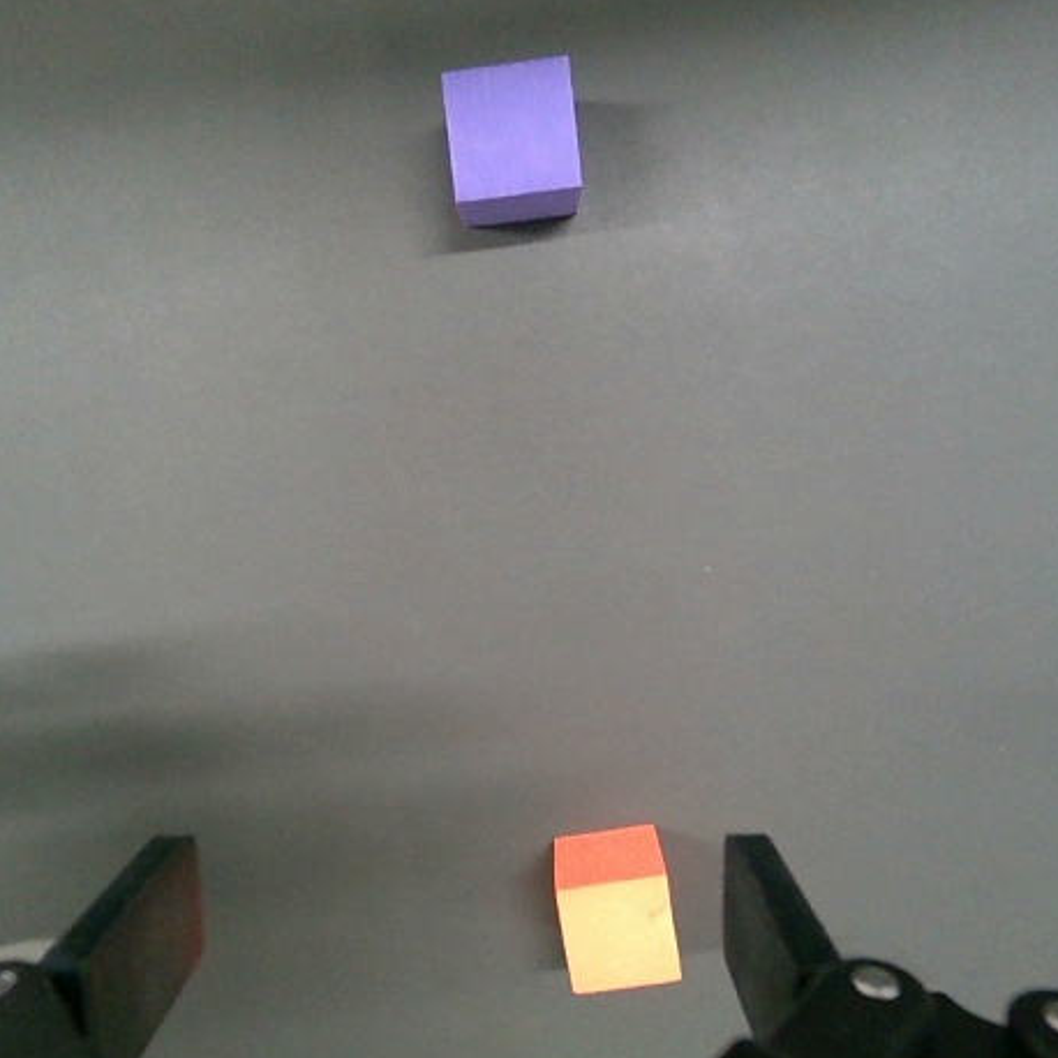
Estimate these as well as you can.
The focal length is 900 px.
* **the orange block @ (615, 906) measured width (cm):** 6
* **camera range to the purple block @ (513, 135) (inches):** 17
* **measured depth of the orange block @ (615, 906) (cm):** 48
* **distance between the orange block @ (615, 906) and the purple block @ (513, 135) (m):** 0.40
